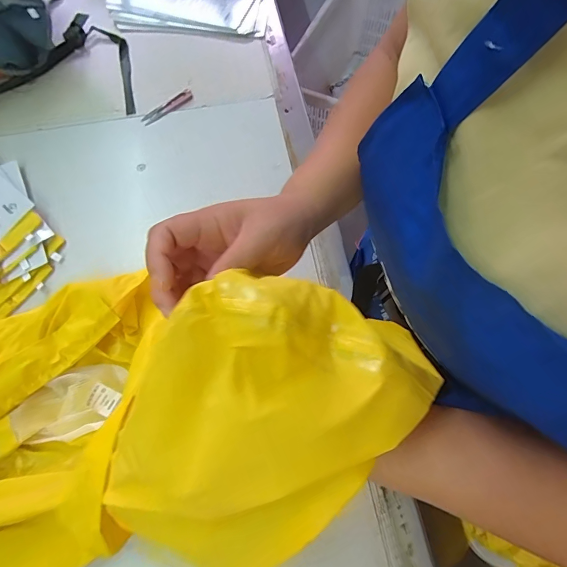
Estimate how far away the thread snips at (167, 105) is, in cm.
65.0
